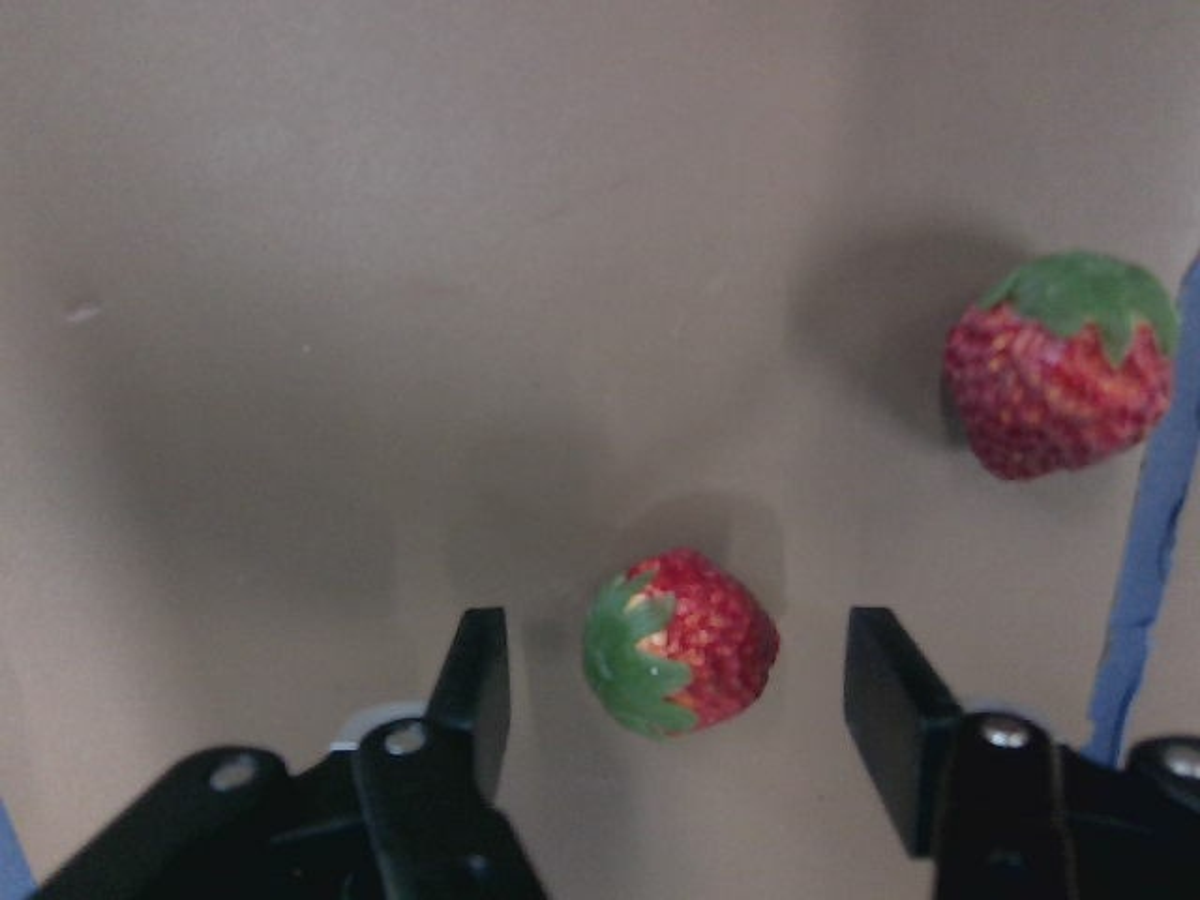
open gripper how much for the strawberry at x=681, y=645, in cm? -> 3 cm
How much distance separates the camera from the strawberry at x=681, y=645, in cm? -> 14 cm
